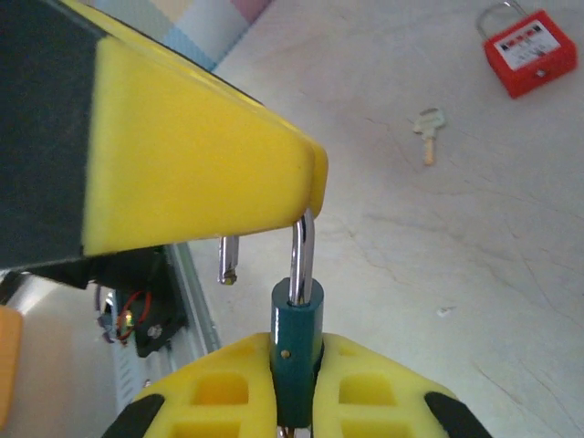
The small blue padlock seen at (x=296, y=328) from the red padlock seen at (x=531, y=53), distance?
0.252 meters.

Estimate how far from the lens the small blue padlock seen at (x=296, y=328) is.
0.079 meters.

Roughly how far is the surface at (x=489, y=348) from the tiny silver-grey key seen at (x=427, y=130) in the actual scene?
0.163 meters.

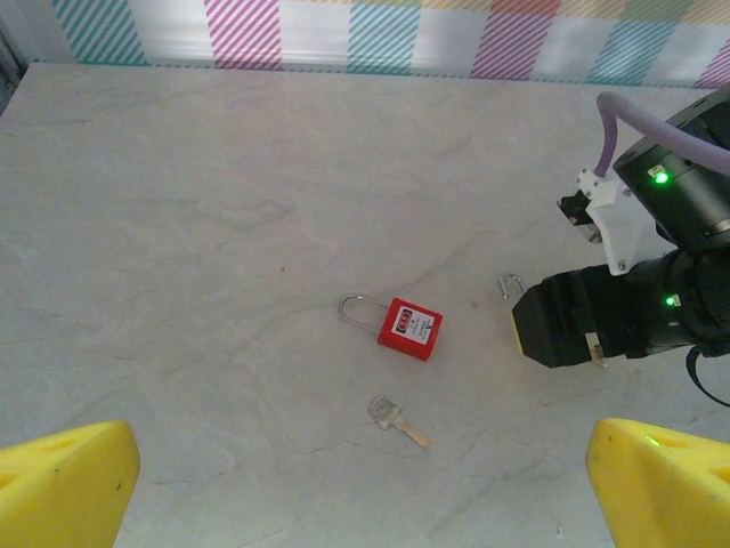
The red padlock seen at (x=411, y=329) from the key seen at (x=398, y=419), distance?
0.072 meters.

Estimate how far from the lens the surface at (x=432, y=106) is.
0.571 meters.

Roughly how far is the surface at (x=613, y=242) from the surface at (x=84, y=488) in the actual scene?
0.312 meters.

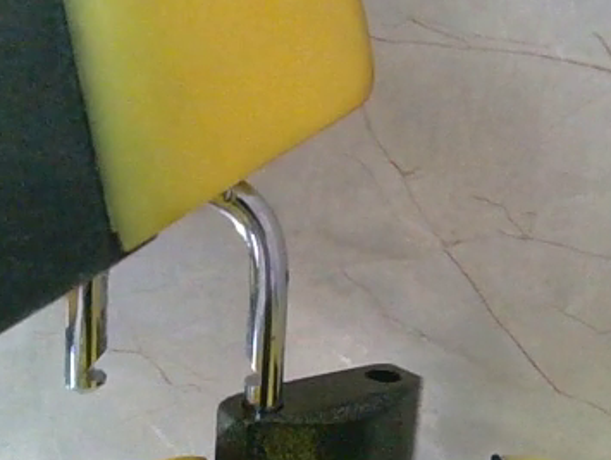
The surface at (x=384, y=88) from the surface at (x=586, y=138), distance?
0.037 meters.

Estimate how far from the lens the surface at (x=320, y=31) is.
0.072 meters.

Roughly how far is the surface at (x=267, y=245) from the surface at (x=2, y=328) in the actual scene?
0.037 meters.

